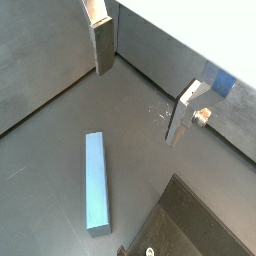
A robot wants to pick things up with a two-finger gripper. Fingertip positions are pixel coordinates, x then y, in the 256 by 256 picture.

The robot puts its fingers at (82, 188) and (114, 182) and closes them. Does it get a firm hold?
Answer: Yes

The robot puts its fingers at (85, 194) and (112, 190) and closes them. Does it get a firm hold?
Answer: Yes

